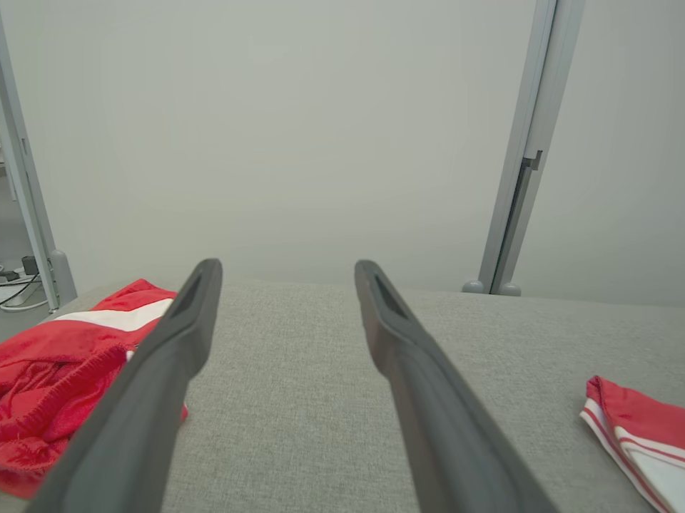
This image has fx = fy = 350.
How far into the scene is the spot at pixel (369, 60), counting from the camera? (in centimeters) about 59.4 cm
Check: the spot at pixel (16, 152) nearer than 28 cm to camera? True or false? false
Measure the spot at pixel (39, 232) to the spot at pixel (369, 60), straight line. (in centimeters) about 91.5 cm
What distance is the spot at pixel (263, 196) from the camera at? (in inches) about 27.5 in
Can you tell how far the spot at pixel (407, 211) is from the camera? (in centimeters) about 70.0 cm
